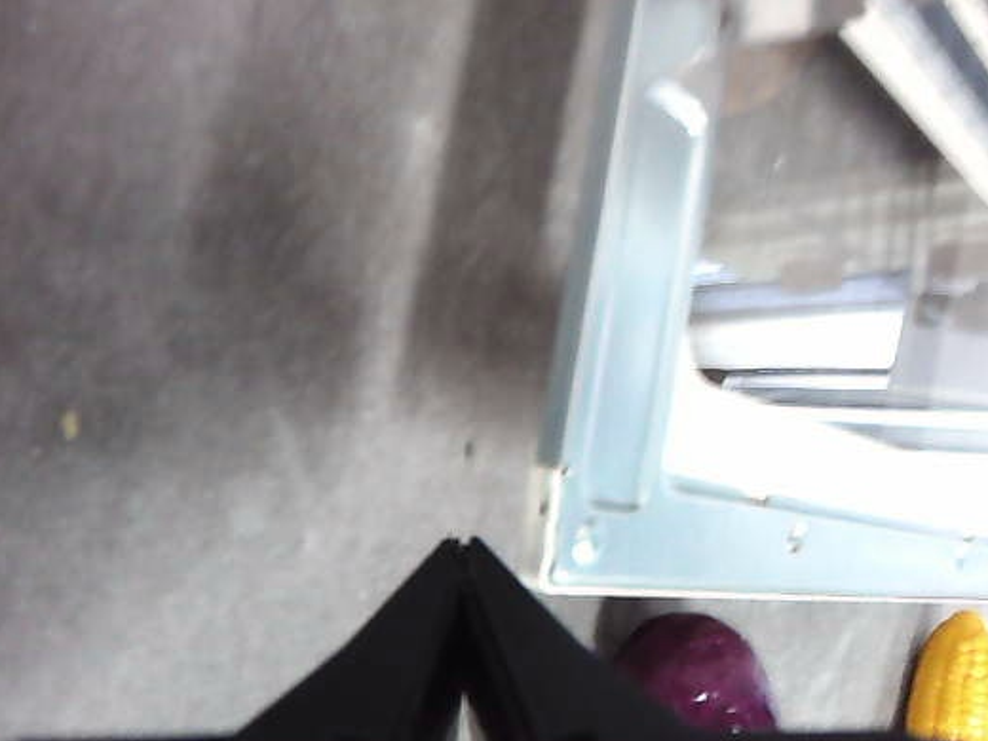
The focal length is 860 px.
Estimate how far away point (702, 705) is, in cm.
21.0
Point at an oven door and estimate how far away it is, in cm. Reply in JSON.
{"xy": [618, 316], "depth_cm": 14.0}
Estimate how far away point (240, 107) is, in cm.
14.4
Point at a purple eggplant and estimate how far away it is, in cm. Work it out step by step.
Location: (698, 667)
Opposite edges: (636, 627), (777, 721)
Apparent size = √((777 − 636)² + (721 − 627)²) = 169 px
Real size ≈ 4.3 cm
Distance from the camera = focal length × real size ÷ apparent size = 860 × 4.3 ÷ 169 = 21.9 cm
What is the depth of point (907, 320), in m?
0.338
